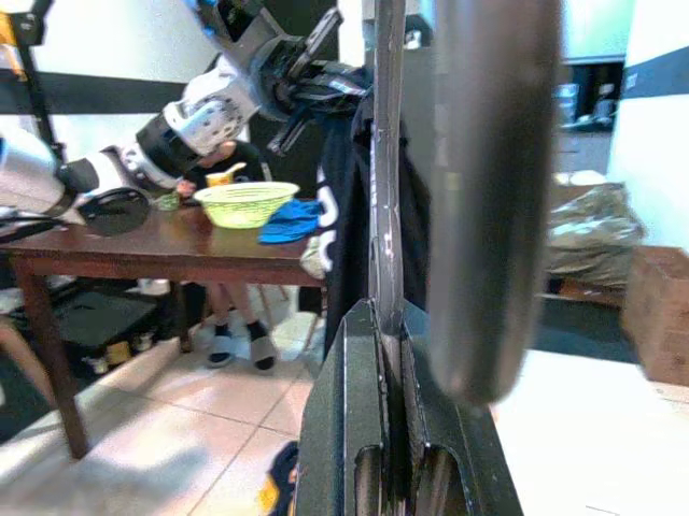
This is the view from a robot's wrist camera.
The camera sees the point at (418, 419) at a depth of 7 centimetres.
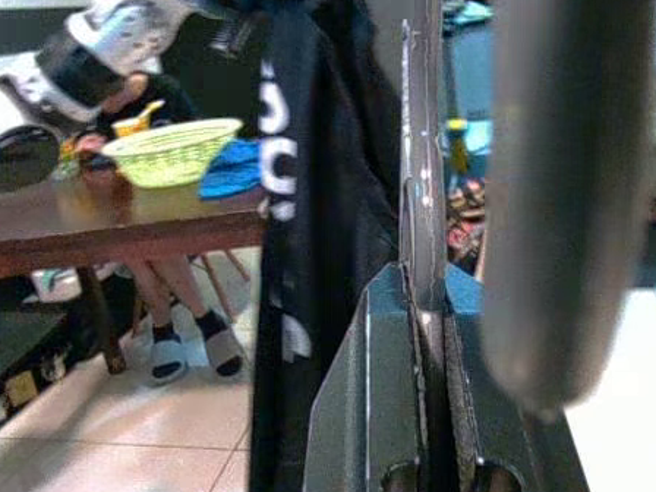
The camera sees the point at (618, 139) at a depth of 6 centimetres.
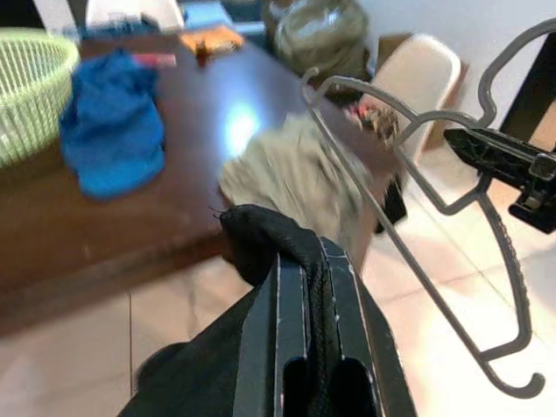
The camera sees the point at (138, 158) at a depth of 43 centimetres.
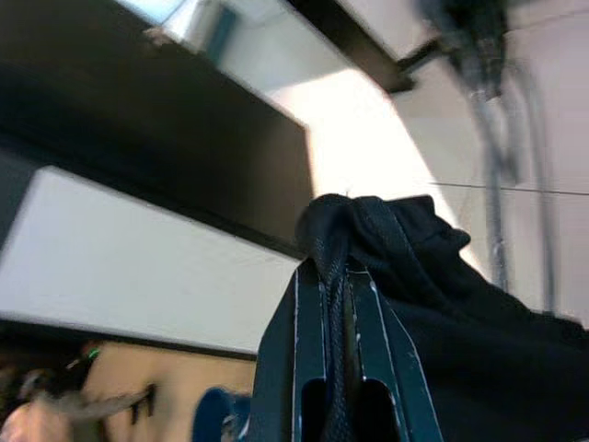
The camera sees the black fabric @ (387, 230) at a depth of 10 centimetres.
